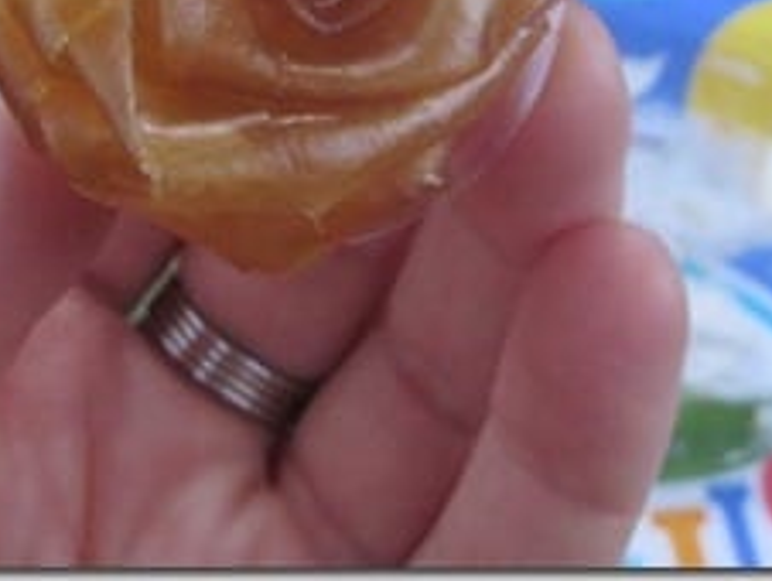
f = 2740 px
the silver ring depth value (centimeters) = 28.0
the silver ring size along longest axis (centimeters) = 1.9
